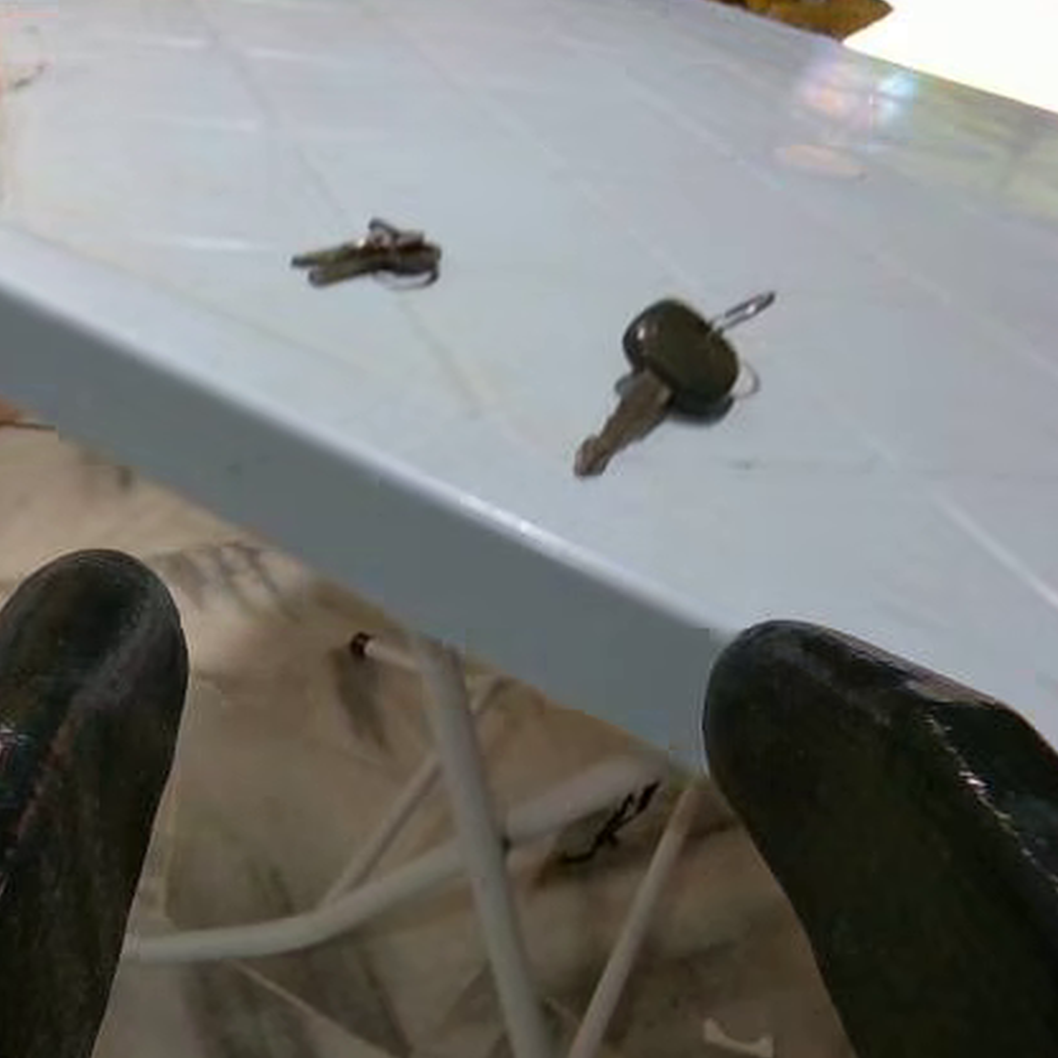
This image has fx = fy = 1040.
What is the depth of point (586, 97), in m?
0.53
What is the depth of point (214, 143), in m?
0.39
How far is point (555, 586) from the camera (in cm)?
23.1
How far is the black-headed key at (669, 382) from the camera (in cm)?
28.7
